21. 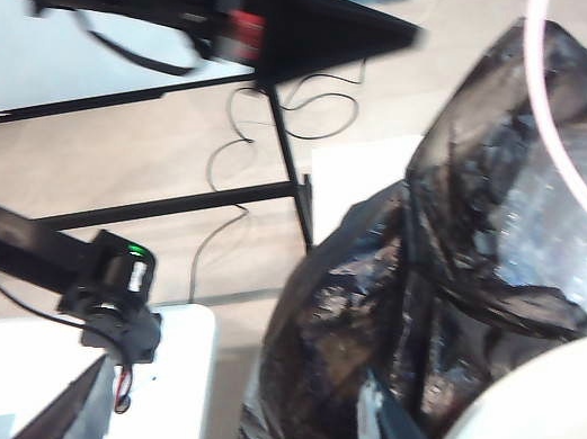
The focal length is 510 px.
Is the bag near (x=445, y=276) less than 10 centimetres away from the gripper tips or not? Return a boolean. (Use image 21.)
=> False
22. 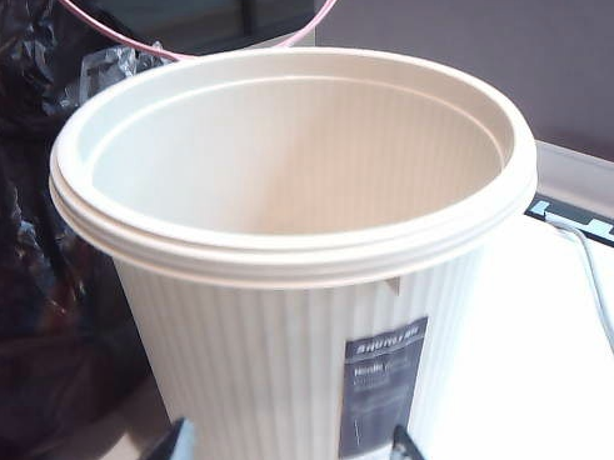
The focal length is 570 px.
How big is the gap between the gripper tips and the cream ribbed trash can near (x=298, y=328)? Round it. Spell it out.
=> Fourteen centimetres
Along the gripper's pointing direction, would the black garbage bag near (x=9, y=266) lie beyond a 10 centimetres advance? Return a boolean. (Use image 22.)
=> True
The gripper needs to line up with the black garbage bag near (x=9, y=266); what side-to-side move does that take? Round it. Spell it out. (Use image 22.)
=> Left: twenty centimetres
